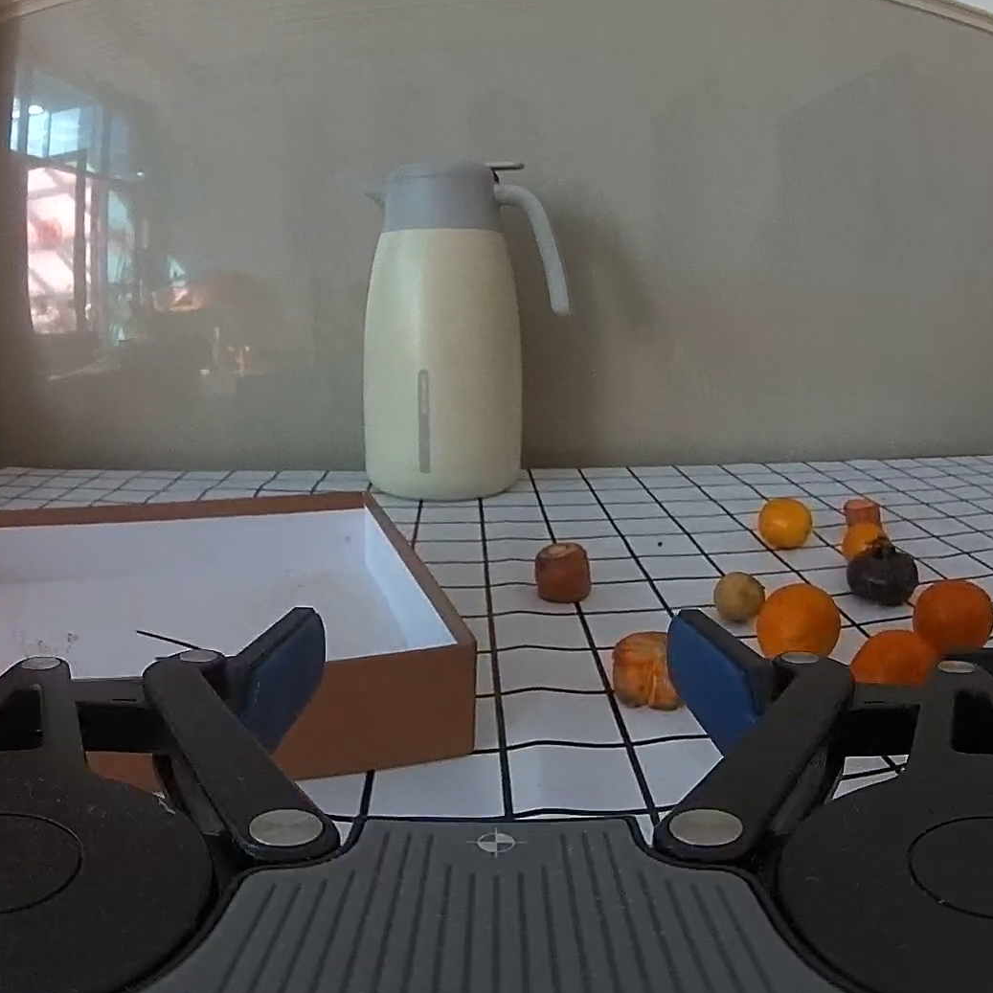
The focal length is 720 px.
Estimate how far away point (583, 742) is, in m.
0.249
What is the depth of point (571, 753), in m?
0.242
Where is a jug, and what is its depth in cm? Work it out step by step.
Pixel: (440, 316)
Opposite edges: (457, 498), (475, 163)
Size in the image = sqrt((475 - 457)**2 + (498 - 163)**2) = 335 px
Actual size ~ 26.8 cm
Distance = focal length * actual size / size in the image = 720 * 26.8 / 335 = 57.6 cm
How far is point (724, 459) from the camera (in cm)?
71.7
